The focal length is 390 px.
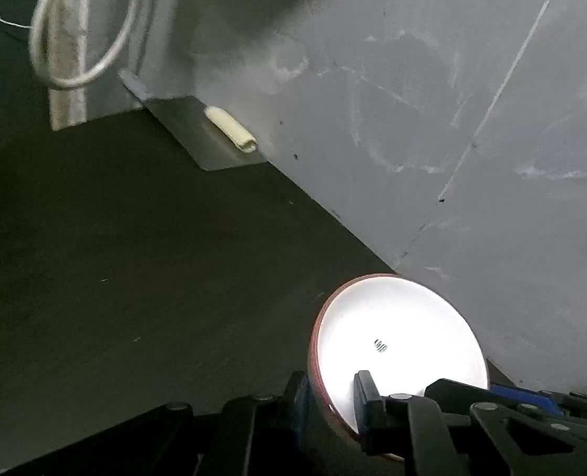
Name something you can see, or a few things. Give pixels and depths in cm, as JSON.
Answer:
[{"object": "grey scuffed wall", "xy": [538, 135], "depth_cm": 23.2}, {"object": "pale roll", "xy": [230, 129], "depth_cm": 44.9}, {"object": "dark table", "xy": [91, 292], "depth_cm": 27.0}, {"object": "bowl", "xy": [401, 339], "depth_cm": 18.1}]

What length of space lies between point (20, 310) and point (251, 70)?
0.339 metres

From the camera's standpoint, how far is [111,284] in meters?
0.280

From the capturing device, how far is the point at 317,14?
0.332 meters

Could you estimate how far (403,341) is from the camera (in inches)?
7.11

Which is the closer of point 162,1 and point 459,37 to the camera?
point 459,37

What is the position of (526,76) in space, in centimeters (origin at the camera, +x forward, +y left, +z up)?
(22.3, -15.8, 11.9)

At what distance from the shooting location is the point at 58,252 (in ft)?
0.942

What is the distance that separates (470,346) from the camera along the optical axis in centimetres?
17.4

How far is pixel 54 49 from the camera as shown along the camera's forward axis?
1.779 feet

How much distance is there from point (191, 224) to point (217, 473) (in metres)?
0.301

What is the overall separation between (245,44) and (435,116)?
9.58 inches

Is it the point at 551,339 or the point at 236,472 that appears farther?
the point at 551,339

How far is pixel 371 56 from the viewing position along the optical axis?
1.018 feet

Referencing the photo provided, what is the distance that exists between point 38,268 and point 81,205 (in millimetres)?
81

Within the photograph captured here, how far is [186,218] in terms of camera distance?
35.1 centimetres

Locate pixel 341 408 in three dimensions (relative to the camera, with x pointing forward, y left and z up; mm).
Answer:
(139, -18, -65)

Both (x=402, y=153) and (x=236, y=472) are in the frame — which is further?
(x=402, y=153)
